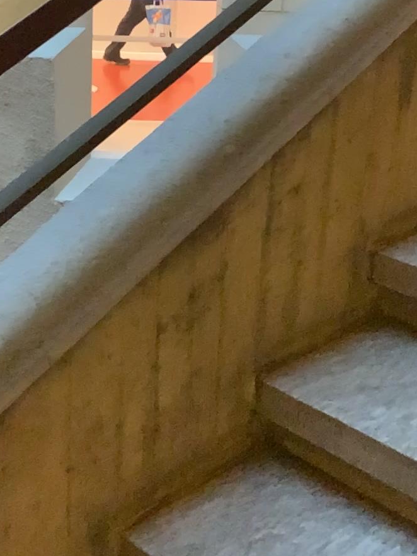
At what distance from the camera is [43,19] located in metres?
1.27

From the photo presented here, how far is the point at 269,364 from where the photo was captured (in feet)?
5.84

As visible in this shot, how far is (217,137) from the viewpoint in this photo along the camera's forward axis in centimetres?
164

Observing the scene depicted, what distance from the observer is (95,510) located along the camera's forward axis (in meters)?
1.56

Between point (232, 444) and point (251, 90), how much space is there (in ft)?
2.03

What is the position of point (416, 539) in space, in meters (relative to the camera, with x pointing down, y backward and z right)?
(0.40, -1.61, 0.32)

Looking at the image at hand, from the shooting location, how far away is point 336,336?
6.22 feet

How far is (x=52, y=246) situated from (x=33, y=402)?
28 centimetres

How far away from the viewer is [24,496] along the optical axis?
1433 millimetres

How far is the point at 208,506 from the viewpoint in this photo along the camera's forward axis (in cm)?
166

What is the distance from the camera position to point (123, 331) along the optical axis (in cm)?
149

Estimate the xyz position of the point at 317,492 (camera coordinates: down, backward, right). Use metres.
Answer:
(0.35, -1.71, 0.18)

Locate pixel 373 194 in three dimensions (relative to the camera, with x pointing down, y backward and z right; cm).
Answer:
(-16, -188, 31)

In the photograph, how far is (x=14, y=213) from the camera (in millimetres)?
1551
